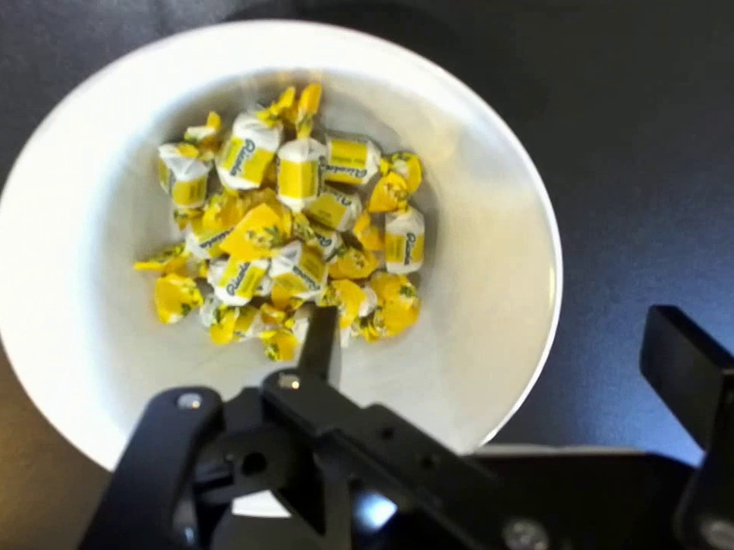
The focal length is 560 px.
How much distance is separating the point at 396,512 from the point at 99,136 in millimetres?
126

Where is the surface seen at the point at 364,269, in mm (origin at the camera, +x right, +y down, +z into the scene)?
(-1, -2, 224)

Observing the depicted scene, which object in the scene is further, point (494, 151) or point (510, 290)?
point (510, 290)

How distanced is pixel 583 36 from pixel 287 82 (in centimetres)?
11.4

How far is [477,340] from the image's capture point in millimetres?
199

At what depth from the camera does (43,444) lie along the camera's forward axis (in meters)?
0.280

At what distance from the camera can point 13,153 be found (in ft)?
0.702

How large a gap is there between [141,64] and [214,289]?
0.097m

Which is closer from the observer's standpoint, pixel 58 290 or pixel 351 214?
pixel 58 290

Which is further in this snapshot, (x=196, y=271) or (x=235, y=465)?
(x=196, y=271)

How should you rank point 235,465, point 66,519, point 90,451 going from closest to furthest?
point 235,465 < point 90,451 < point 66,519

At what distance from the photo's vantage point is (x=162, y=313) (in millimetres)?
212

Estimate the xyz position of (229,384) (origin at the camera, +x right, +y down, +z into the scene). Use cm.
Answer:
(-5.4, 4.3, 22.2)

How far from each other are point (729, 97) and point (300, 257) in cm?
18.5

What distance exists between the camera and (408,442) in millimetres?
89

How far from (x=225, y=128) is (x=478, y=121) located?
90 millimetres

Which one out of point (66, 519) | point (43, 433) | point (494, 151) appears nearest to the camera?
point (494, 151)

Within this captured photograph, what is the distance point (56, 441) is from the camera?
0.280 m

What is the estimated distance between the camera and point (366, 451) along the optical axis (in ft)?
0.286

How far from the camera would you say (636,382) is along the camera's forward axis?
11.55 inches

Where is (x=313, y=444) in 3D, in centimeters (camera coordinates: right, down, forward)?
(-0.9, 3.0, 9.9)

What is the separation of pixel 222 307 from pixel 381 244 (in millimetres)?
65

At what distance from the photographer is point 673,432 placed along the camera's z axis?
31.3cm
